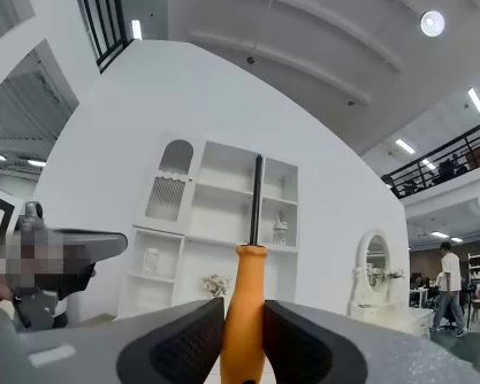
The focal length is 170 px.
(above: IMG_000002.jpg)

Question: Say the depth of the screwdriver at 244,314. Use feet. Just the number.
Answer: 0.3

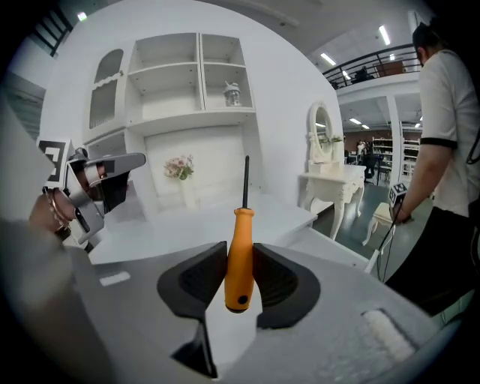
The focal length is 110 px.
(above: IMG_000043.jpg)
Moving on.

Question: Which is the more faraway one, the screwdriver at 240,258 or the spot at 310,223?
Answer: spot at 310,223

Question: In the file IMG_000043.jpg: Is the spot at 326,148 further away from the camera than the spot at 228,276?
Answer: yes

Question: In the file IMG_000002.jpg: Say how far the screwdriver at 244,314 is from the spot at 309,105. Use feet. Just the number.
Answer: 16.6

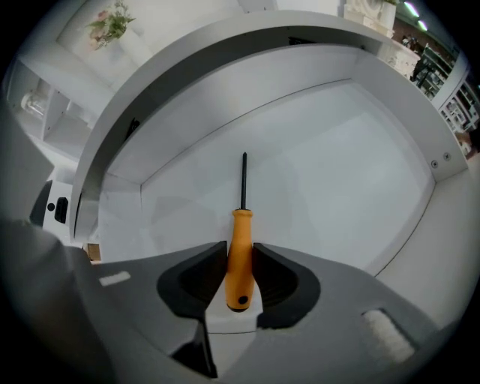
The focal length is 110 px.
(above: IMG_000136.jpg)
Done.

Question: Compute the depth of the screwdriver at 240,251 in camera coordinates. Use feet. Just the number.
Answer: 0.3

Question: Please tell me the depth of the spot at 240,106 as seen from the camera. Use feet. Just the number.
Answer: 0.5

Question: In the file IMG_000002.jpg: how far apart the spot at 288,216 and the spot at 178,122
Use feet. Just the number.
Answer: 3.6

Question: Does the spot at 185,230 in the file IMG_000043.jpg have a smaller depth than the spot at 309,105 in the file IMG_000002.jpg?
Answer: yes

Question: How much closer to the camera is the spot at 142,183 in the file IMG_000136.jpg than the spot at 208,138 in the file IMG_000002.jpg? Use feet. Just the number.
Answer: 3.0

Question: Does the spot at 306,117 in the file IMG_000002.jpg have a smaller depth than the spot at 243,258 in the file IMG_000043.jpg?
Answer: no

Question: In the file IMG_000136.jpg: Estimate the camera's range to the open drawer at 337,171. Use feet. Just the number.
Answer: 0.4

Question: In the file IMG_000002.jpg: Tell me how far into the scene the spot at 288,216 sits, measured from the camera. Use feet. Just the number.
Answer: 3.8

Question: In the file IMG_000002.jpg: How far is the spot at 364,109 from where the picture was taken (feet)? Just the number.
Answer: 13.9

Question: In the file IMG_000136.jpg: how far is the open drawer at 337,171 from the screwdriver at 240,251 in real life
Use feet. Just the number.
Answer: 0.5

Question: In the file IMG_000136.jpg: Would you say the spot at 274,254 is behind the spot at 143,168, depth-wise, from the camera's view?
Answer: no

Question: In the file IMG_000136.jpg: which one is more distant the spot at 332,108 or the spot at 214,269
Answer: spot at 332,108

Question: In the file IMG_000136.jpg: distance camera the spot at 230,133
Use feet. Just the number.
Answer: 0.5

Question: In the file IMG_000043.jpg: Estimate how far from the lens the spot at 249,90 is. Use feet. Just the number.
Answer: 1.7

